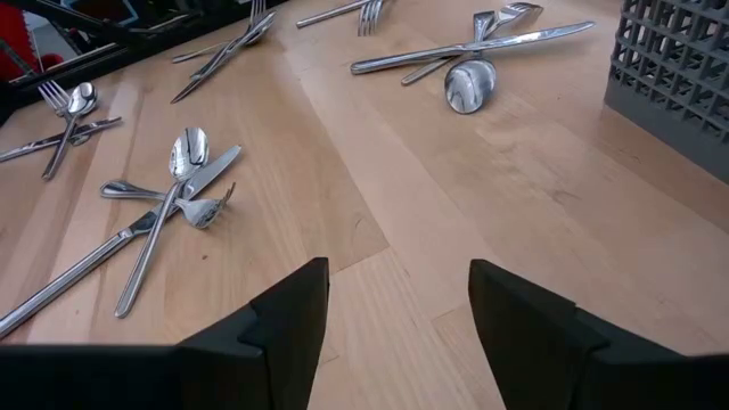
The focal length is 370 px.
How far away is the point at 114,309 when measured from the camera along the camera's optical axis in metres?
0.232

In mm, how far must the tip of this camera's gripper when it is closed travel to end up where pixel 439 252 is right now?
95

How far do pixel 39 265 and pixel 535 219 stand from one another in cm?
35.7

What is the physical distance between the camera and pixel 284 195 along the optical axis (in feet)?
0.871

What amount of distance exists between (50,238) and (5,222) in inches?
3.27

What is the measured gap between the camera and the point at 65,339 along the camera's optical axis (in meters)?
0.224

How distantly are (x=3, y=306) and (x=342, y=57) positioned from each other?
359 millimetres

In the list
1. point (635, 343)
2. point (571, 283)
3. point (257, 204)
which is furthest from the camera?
point (257, 204)

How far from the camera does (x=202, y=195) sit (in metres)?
0.292

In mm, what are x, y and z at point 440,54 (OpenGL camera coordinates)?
(68, 140, -335)

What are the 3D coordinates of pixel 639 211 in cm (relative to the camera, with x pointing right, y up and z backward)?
(13.9, -0.2, -18.6)

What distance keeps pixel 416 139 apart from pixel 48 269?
294 millimetres

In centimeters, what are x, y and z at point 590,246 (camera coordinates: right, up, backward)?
(11.0, -1.9, -18.0)

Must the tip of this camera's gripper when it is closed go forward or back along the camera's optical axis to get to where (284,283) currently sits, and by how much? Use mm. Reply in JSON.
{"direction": "back", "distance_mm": 24}

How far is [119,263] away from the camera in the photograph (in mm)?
261

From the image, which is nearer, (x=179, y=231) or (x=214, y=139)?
(x=179, y=231)

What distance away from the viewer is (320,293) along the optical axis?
9.0 cm

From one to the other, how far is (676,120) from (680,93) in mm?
15

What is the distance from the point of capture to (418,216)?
0.724 feet

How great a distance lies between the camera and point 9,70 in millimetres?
1245

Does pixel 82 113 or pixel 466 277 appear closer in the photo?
pixel 466 277

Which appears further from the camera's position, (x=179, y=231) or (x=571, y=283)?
(x=179, y=231)

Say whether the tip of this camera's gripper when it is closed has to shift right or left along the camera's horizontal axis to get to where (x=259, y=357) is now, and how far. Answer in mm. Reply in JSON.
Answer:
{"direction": "left", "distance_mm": 27}

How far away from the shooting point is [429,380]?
0.513 feet

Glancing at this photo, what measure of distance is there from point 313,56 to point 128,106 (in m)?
0.252

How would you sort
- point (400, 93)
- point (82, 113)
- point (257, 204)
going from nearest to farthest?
point (257, 204), point (400, 93), point (82, 113)

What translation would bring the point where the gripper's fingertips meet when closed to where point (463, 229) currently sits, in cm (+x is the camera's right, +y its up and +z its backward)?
(4.4, 0.6, -9.7)
